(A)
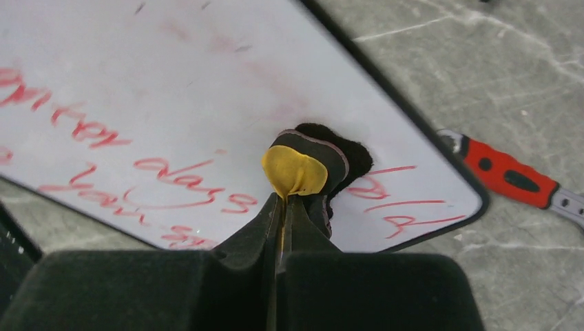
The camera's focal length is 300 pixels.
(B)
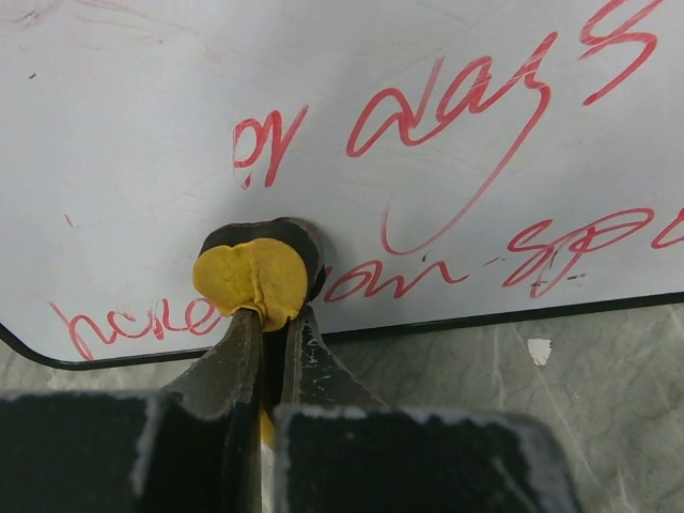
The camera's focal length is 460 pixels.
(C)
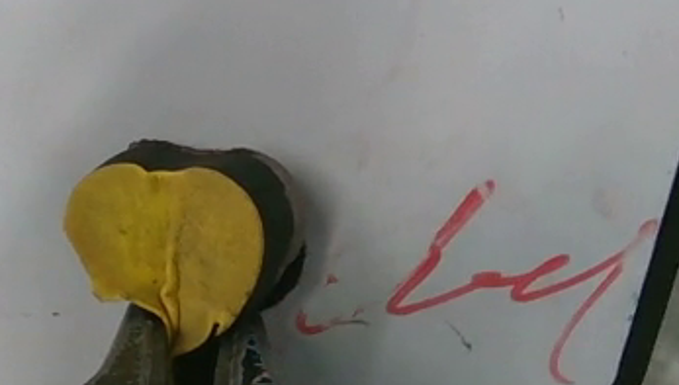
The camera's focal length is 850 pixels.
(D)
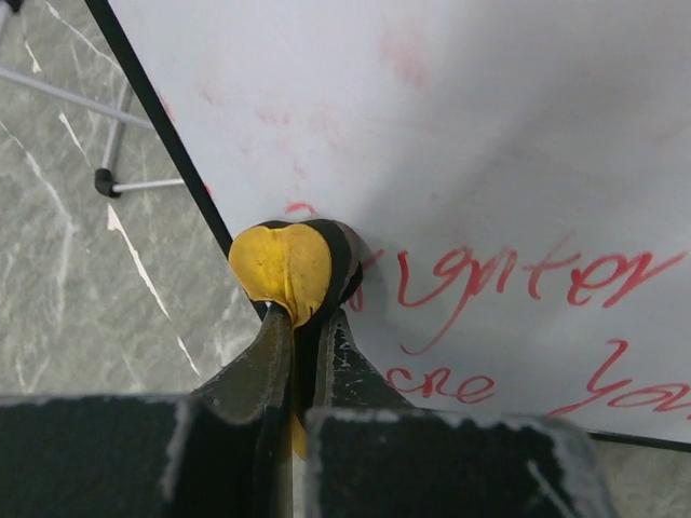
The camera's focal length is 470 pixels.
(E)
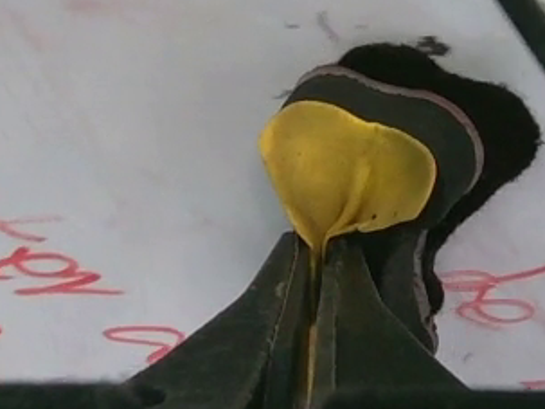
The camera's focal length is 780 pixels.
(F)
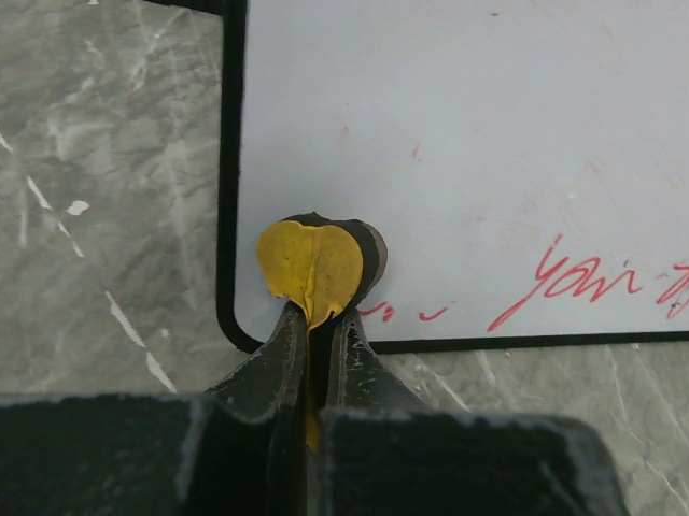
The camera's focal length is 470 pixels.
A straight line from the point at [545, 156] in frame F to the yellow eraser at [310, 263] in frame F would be 9.5 cm long.
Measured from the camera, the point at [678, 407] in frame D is 15.4 cm away.
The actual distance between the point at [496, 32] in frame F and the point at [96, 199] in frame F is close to 15.4 cm.
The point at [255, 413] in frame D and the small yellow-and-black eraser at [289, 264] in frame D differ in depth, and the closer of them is the point at [255, 413] in frame D.
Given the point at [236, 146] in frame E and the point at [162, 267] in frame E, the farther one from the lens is the point at [162, 267] in frame E.
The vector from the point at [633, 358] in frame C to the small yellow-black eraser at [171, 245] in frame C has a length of 10.6 cm.
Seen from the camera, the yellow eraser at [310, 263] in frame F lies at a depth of 12.8 cm.
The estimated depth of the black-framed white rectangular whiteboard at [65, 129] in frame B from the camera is 10.7 cm.
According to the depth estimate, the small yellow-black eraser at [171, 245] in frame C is 12.6 cm from the camera.
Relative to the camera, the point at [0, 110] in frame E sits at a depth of 15.4 cm.
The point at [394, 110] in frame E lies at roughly 12.9 cm from the camera.
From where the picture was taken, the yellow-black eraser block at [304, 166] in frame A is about 13.1 cm away.
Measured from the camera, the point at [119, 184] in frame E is 16.6 cm away.
